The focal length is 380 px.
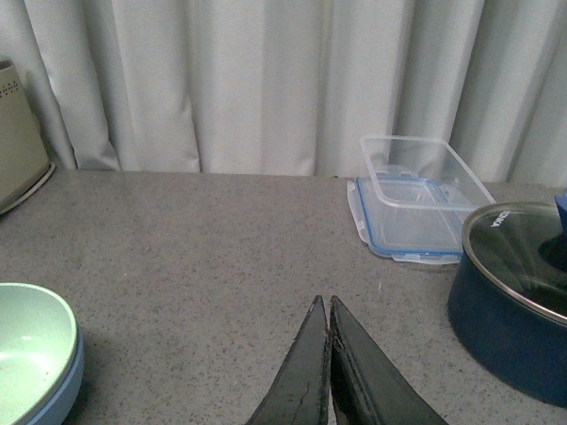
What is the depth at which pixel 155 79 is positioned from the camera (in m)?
0.551

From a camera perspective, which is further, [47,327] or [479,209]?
[479,209]

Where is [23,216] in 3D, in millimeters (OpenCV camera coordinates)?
(-368, 6, 528)

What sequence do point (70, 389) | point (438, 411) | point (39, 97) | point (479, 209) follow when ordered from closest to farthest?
1. point (70, 389)
2. point (438, 411)
3. point (479, 209)
4. point (39, 97)

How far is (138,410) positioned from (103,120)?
1.541ft

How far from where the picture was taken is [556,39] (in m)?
0.534

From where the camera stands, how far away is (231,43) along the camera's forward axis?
1.741ft

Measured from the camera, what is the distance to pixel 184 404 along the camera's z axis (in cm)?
28.6

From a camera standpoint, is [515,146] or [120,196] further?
[515,146]

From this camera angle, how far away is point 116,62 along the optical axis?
56.6cm

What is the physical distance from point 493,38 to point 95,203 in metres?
0.633

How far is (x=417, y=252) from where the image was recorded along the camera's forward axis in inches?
17.17

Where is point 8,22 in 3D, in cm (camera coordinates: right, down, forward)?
(-37.8, -26.2, 52.0)

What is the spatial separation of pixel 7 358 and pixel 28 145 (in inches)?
15.14

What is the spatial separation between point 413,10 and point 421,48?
0.057m

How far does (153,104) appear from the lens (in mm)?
574

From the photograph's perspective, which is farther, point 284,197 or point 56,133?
point 56,133

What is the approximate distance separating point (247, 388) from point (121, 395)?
100 mm

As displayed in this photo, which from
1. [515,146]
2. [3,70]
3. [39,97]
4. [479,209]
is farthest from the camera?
[515,146]

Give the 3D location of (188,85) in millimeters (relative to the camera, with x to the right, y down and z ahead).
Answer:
(-144, -194, 573)

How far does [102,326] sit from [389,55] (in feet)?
1.630

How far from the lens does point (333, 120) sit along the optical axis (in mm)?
602

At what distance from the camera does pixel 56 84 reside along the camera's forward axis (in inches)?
21.32
